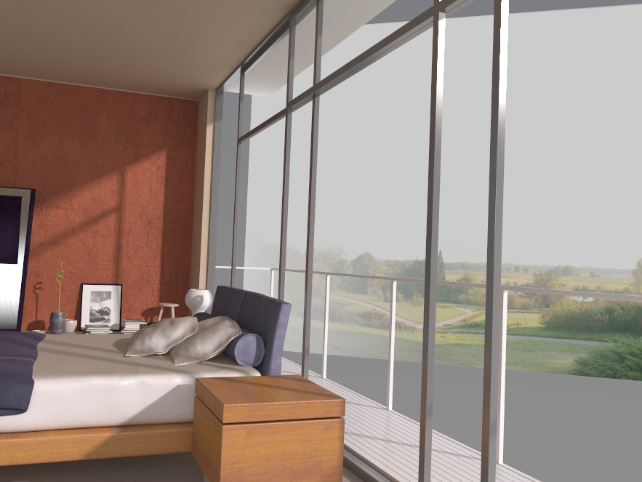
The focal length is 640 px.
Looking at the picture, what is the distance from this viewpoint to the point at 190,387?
338cm

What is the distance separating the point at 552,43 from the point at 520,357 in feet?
36.2

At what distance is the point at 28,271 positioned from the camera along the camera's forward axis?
7.36 meters

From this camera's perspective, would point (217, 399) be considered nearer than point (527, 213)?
Yes

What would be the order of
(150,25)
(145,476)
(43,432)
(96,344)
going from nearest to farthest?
(43,432), (145,476), (96,344), (150,25)

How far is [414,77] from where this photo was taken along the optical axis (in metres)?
24.0

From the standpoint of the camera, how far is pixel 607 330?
2164 centimetres

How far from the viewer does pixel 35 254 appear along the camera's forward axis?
740 cm

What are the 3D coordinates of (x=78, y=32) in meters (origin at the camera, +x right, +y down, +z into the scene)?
(-2.18, -1.88, 5.80)

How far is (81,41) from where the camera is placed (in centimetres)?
604

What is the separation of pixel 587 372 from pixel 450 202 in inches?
293

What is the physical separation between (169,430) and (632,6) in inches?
926

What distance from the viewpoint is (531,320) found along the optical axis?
22.4 metres

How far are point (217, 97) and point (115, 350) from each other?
166 inches

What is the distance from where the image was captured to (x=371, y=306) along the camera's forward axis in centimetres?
2416

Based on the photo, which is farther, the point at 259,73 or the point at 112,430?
the point at 259,73

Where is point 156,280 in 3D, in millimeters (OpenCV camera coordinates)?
(-2005, 479, 7891)

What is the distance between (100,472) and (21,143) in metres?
5.05

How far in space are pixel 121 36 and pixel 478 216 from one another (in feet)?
61.7

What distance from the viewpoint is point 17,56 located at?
21.7 feet

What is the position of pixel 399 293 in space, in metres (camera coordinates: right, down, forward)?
(2.91, 1.94, 23.85)

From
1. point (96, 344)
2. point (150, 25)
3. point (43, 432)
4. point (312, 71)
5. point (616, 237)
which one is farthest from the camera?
point (312, 71)

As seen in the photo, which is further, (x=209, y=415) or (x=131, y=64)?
(x=131, y=64)
